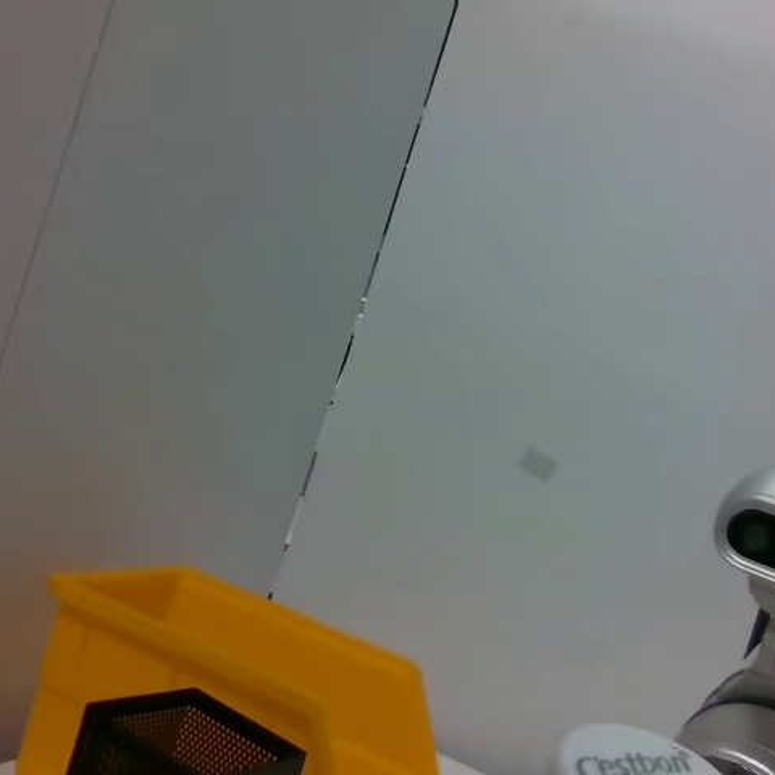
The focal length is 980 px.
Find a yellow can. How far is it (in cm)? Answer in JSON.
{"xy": [228, 662], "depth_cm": 50.4}
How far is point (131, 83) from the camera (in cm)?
58.2
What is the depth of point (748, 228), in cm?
82.4
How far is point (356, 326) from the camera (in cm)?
91.0
